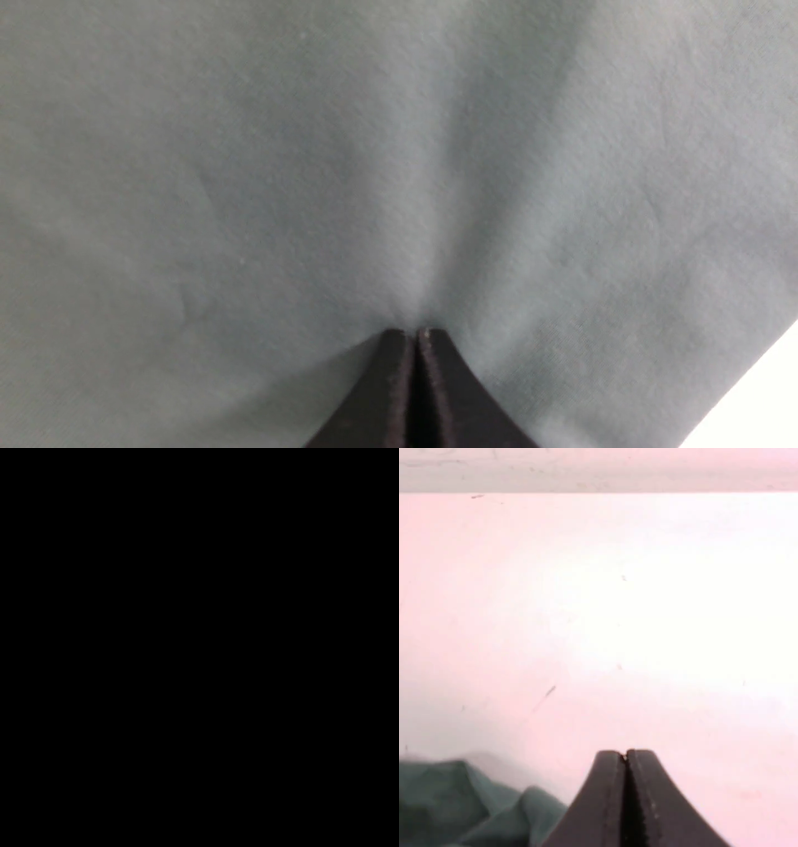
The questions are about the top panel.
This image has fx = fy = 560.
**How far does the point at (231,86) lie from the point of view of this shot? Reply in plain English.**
It's roughly 3.8 inches from the lens.

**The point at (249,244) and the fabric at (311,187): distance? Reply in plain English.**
They're about 0.6 inches apart.

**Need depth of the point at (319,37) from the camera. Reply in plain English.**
Its depth is about 3.8 inches.

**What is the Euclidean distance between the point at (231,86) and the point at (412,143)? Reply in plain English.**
It's about 1.3 inches.

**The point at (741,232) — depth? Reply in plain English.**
It's about 4.5 inches away.

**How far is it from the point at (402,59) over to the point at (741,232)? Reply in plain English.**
Estimated: 3.1 inches.

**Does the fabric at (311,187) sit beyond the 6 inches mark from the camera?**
No

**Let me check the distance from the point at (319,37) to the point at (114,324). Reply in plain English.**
Somewhere around 2.5 inches.

